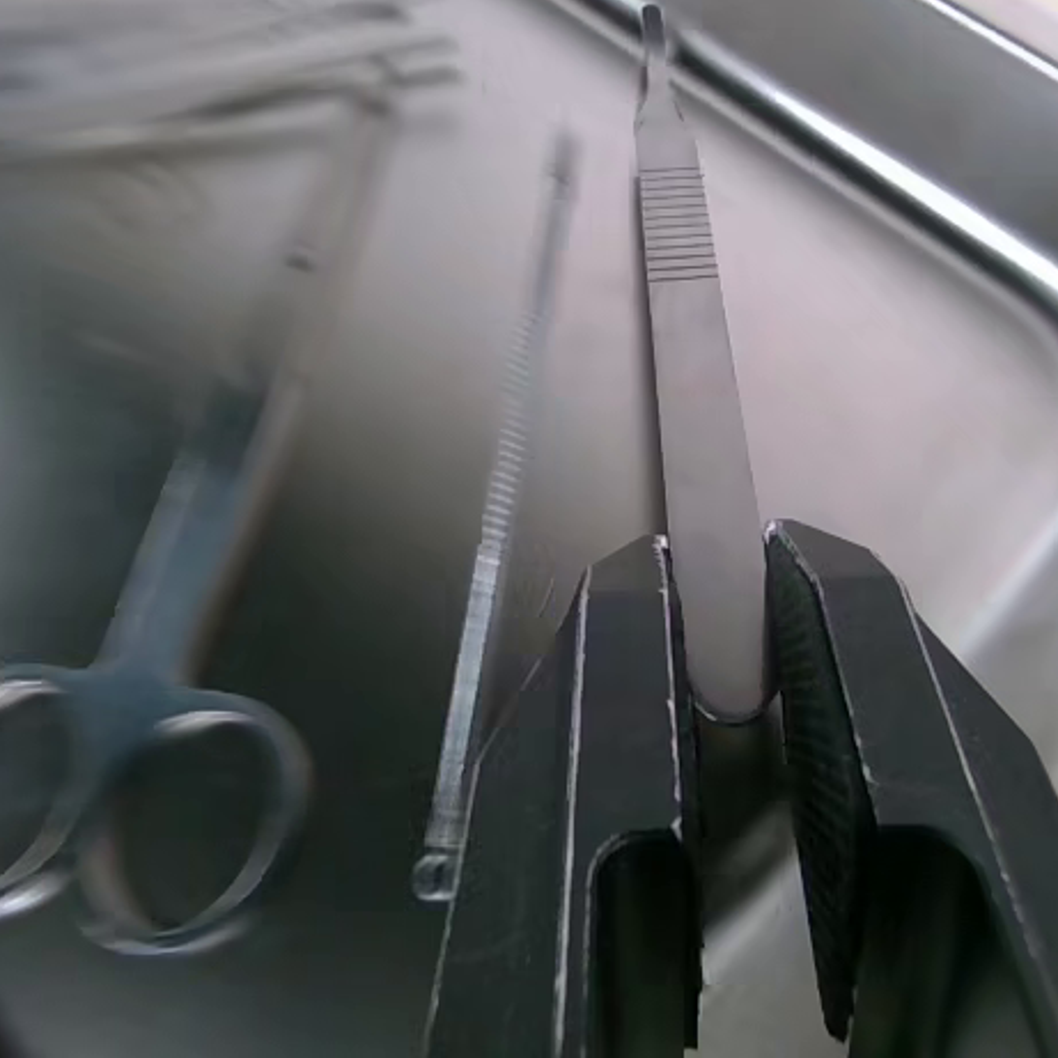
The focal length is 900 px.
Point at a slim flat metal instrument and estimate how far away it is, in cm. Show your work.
Location: (675, 301)
Opposite edges: (654, 368), (734, 358)
Size in the image = sqrt((734 - 654)^2 + (368 - 358)^2) = 81 px
Real size: about 1.0 cm
Distance from the camera = focal length * real size / size in the image = 900 * 1.0 / 81 = 11.1 cm
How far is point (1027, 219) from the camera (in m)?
0.147
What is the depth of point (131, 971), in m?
0.089
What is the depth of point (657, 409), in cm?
11.3
